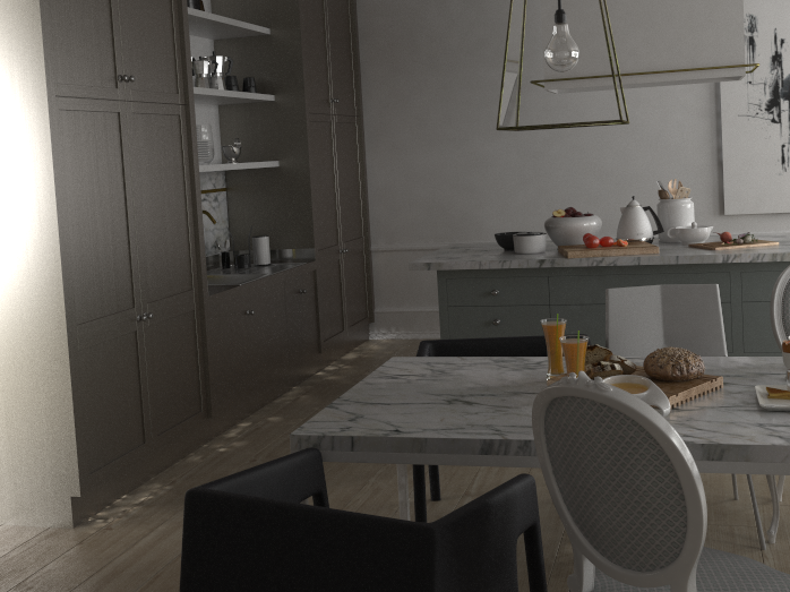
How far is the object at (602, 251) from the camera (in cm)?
454.3
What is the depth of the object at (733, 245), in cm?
453.4
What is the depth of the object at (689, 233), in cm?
470.8
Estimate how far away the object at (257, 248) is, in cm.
552.6
